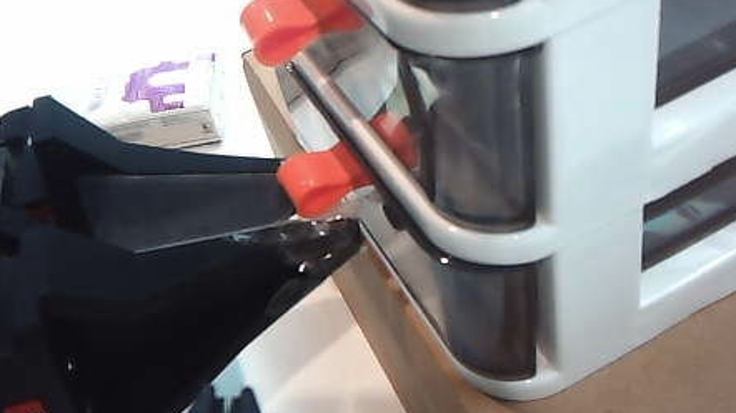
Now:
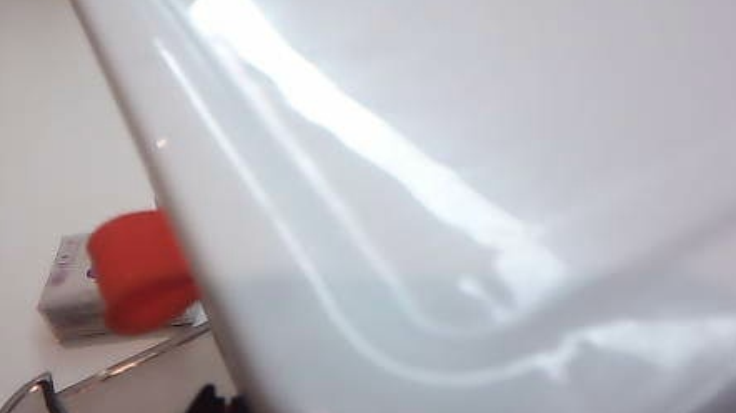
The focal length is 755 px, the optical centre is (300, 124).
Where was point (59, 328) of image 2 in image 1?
hidden
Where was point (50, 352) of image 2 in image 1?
hidden
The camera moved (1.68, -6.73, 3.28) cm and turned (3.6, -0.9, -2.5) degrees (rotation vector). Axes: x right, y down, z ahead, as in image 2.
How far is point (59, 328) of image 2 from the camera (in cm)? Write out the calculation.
In image 1: hidden, so can't triangulate
Depth by eye ≈ 38.6 cm
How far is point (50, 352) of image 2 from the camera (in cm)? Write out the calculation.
In image 1: hidden, so can't triangulate
Depth by eye ≈ 39.1 cm
